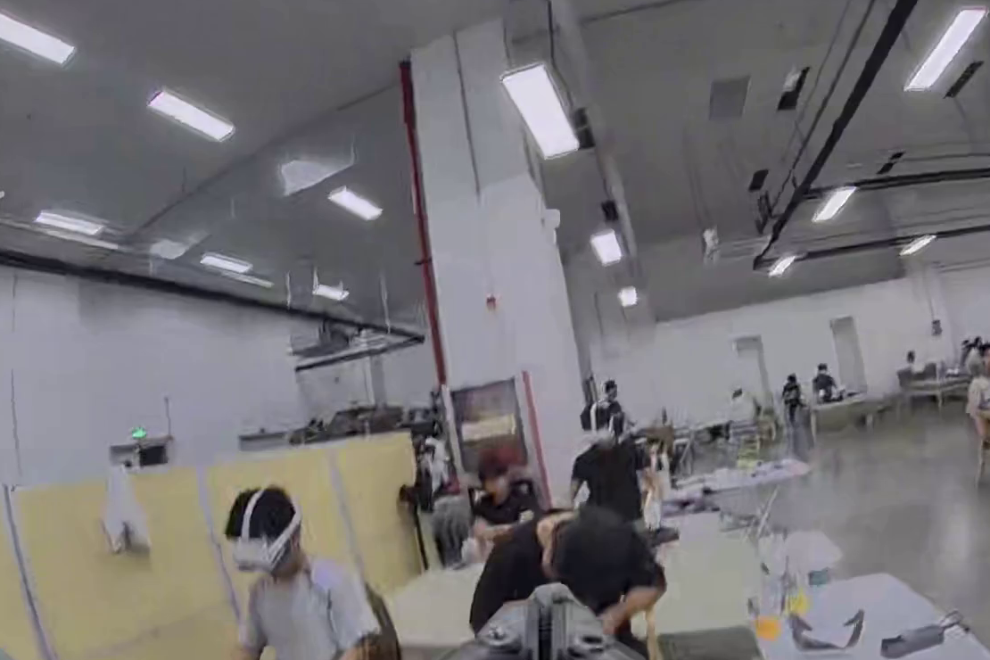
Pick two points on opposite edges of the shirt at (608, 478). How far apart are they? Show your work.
Real span ≈ 42.0 cm
Opposite edges: (572, 475), (639, 481)
Span in pixels = √((639 − 572)² + (481 − 475)²) = 67 px
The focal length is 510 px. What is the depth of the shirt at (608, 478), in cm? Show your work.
Distance = focal length × real span ÷ span in pixels = 510 × 42.0 ÷ 67 = 319.7 cm
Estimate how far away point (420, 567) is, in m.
3.516
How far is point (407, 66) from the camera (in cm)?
459.6
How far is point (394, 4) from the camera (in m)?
3.741
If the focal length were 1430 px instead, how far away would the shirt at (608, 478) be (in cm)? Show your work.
Distance = focal length × real span ÷ span in pixels = 1430 × 42.0 ÷ 67 = 896.4 cm
